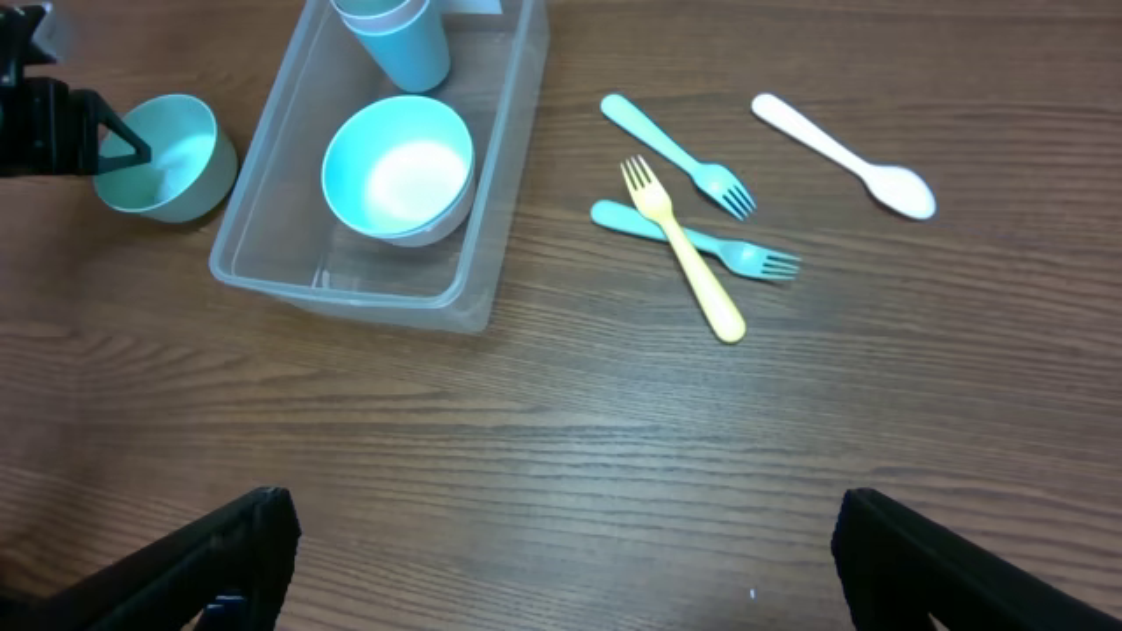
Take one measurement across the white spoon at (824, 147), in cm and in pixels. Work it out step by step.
True size ≈ 15.2 cm
Opposite edges: (753, 108), (934, 208)
Apparent size = sqrt((934 - 753)^2 + (208 - 108)^2) = 207 px
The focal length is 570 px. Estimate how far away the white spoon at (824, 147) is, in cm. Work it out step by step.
Distance from the camera = focal length * true size / apparent size = 570 * 15.2 / 207 = 41.9 cm
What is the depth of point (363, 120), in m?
0.453
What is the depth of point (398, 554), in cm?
39.8
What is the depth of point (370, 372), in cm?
44.6
